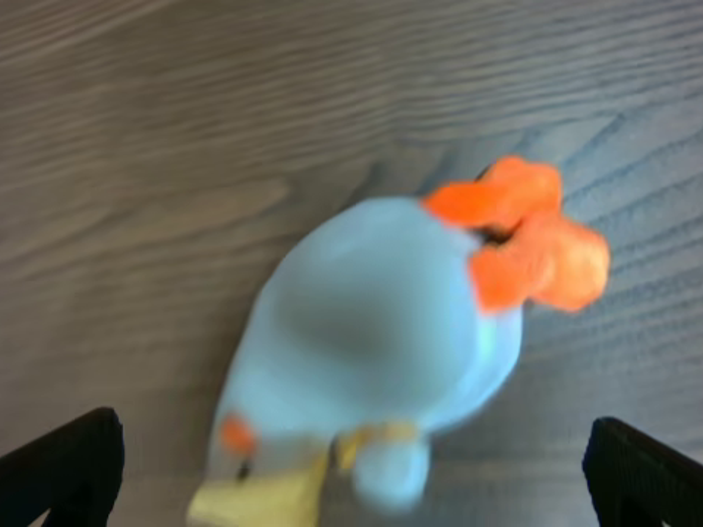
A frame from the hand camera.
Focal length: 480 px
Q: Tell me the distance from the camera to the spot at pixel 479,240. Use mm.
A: 132
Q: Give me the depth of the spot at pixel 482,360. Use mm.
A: 129
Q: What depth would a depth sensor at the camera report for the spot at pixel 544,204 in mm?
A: 149
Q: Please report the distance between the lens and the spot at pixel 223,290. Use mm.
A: 205
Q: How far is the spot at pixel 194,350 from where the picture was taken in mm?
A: 208
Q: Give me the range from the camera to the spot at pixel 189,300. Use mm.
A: 208
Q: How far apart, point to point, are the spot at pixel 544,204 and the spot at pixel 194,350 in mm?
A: 153
